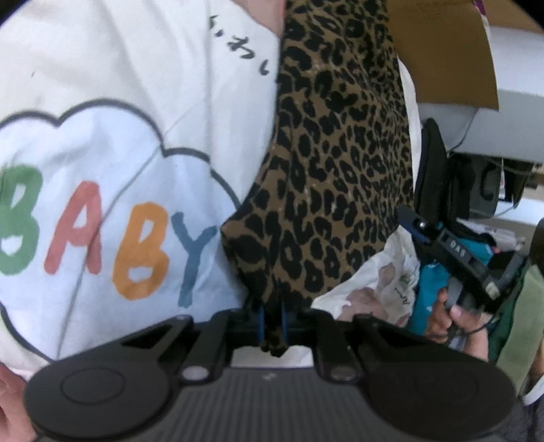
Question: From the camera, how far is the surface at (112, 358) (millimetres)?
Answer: Its depth is about 56 millimeters.

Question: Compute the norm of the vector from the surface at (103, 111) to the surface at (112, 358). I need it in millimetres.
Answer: Looks like 95 millimeters.

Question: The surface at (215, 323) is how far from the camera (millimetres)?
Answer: 93 millimeters.

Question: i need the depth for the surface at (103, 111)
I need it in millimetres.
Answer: I'd estimate 81 millimeters.

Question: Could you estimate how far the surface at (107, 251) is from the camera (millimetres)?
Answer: The surface at (107, 251) sits about 93 millimeters away.

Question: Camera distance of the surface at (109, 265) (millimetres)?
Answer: 95 millimeters or so.

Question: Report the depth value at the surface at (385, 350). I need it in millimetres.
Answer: Depth: 66 millimeters.

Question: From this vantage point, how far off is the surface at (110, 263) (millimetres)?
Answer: 95 millimeters from the camera.

